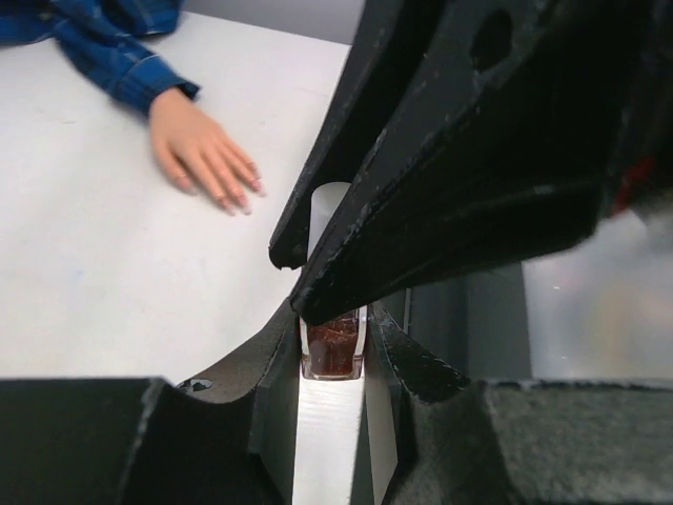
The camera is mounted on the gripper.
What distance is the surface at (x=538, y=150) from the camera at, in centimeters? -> Roughly 9 centimeters.
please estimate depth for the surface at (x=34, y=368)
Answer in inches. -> Its depth is about 14 inches.
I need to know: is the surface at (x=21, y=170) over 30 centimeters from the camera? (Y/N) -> Y
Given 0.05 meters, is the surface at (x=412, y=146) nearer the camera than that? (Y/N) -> N
